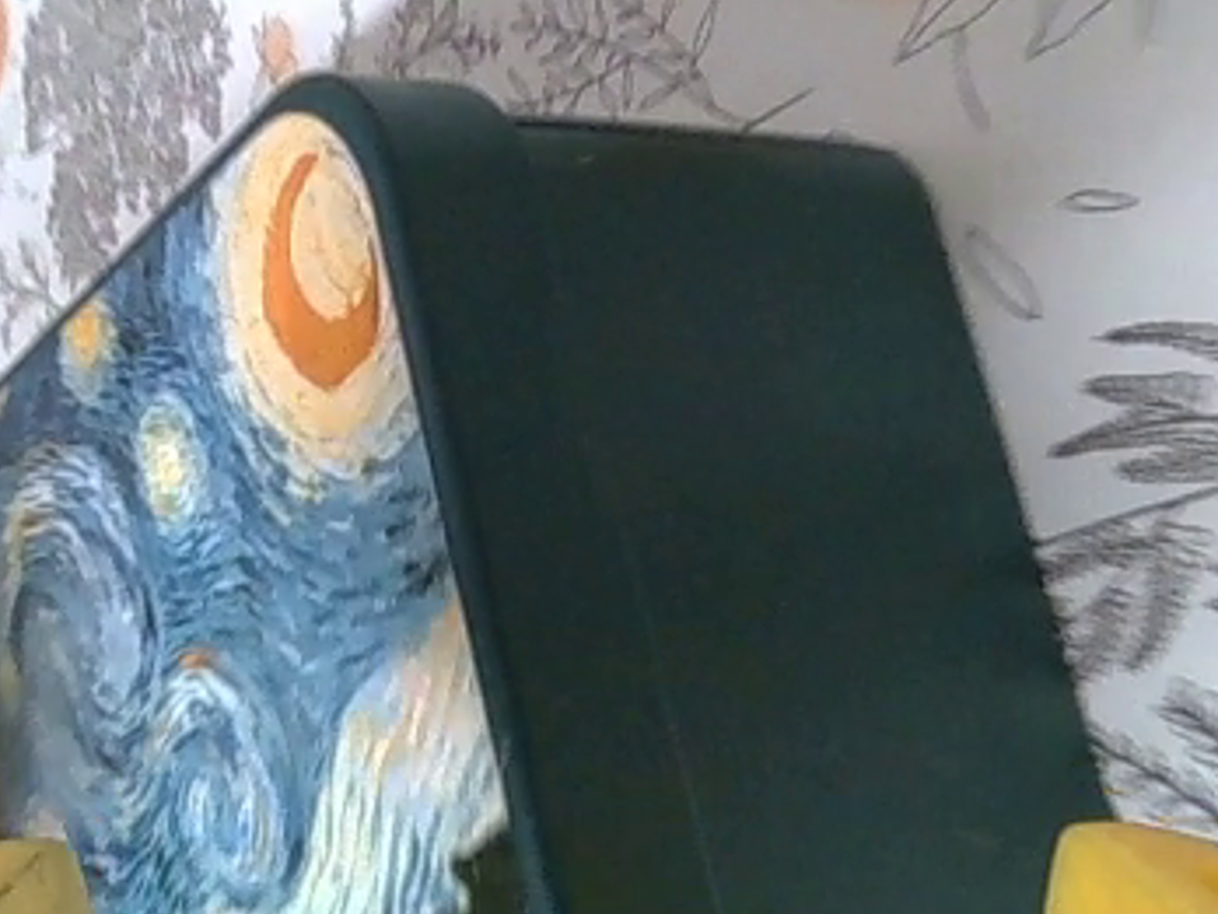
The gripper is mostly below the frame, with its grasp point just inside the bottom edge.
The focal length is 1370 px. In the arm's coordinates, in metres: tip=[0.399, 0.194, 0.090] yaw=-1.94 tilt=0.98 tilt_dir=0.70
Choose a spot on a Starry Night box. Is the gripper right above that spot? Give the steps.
Starry Night box: at (484, 583)
Going straight down, the gripper lands at: (667, 863)
Error right in the picture ≈ -0.011 m
Error up in the picture ≈ 0.020 m
Picture right, in the arm's axes = (cos(yaw), sin(yaw)) = (cos(-1.94), sin(-1.94)) = (-0.361, -0.933)
Picture up, in the arm's axes = (-sin(yaw), cos(yaw)) = (0.933, -0.361)
Move = error right × picture right + error up × picture up = -0.011 × (-0.361, -0.933) + 0.020 × (0.933, -0.361) = (0.023, 0.003) m
Target = tip + move = (0.399, 0.194) + (0.023, 0.003) = (0.422, 0.197) m
Distance to move = √(0.023² + 0.003²) = 0.023 m
Lined up (within 0.02 m)? 0.023 ≥ 0.02, so no
